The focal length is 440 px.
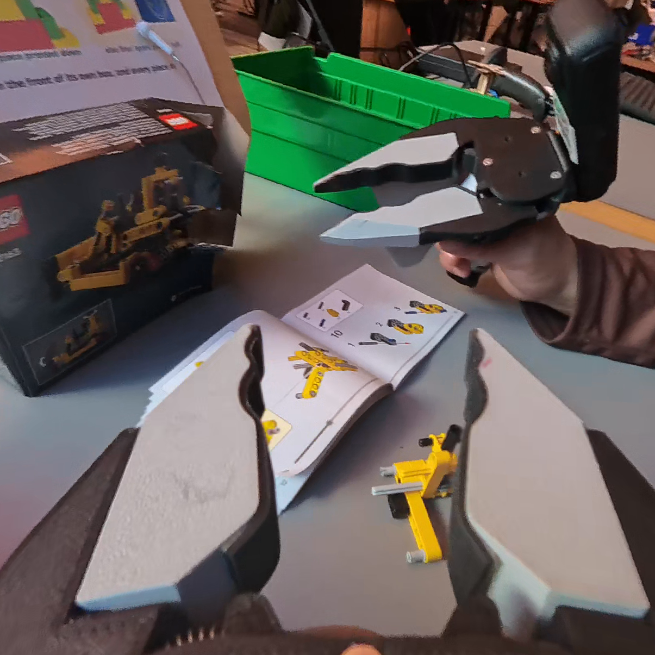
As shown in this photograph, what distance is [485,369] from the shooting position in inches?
4.12

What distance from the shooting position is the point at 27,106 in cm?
29.1

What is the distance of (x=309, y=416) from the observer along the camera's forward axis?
0.233m

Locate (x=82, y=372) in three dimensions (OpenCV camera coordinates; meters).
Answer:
(-0.146, 0.029, 0.279)

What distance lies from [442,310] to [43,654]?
0.344 m

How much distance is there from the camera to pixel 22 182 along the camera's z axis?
0.660 ft

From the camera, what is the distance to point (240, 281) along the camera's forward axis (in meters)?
0.370

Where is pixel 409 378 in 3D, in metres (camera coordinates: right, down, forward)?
(0.059, 0.037, 0.301)

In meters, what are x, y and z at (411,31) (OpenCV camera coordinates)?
(0.664, -2.214, 3.500)

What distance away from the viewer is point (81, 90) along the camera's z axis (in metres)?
0.316

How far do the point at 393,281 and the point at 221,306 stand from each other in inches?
5.90

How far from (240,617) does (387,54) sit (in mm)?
1407

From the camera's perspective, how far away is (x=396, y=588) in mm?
192

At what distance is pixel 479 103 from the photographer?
55.5 centimetres

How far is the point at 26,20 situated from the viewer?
0.293 metres

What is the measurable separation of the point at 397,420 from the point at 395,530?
0.073 meters
